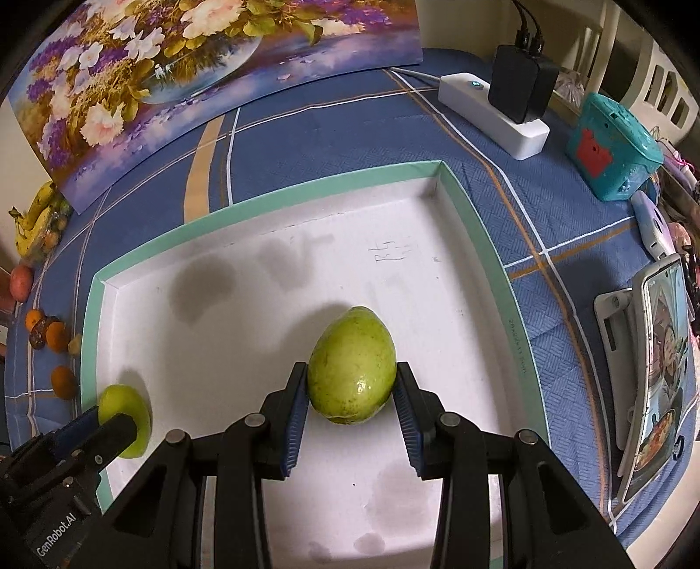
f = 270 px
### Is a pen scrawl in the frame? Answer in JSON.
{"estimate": true}

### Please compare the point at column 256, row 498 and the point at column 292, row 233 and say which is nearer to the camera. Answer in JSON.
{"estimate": "point at column 256, row 498"}

